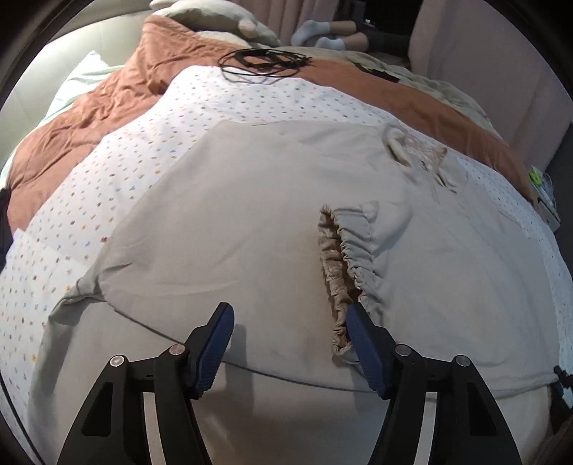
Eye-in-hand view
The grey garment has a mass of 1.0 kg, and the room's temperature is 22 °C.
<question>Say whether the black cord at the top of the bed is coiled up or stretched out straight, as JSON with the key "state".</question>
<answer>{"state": "coiled up"}</answer>
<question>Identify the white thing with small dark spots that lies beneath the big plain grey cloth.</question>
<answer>It is a spotted bed sheet.</answer>
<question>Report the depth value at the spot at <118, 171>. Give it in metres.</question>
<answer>~0.215 m.</answer>
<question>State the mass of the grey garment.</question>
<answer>1.0 kg</answer>
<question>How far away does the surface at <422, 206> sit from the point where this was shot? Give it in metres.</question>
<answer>~0.224 m.</answer>
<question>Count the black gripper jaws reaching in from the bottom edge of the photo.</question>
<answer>two</answer>
